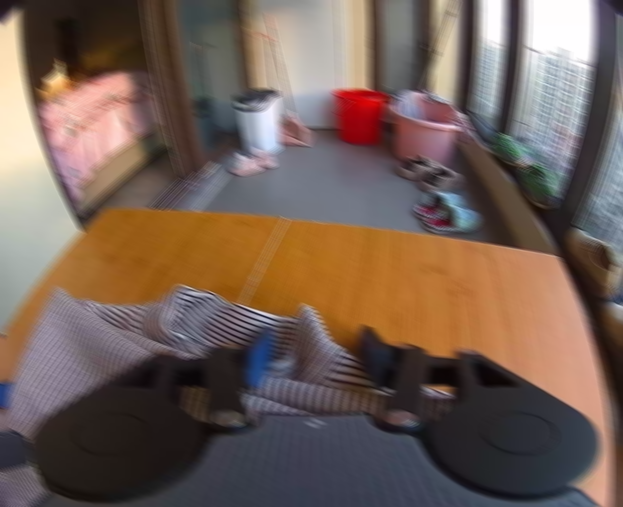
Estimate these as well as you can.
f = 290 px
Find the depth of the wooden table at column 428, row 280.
0.7 ft
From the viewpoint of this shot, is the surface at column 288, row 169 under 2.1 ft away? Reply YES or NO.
NO
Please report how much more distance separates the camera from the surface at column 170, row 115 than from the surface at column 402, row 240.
3.0 ft
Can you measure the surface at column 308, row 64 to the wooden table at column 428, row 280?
6.6 ft
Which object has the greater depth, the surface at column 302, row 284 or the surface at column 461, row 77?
The surface at column 461, row 77
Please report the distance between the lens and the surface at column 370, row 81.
5.6 ft
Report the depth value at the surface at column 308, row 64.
5.4 ft
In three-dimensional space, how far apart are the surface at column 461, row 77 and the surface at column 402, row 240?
6.6 ft
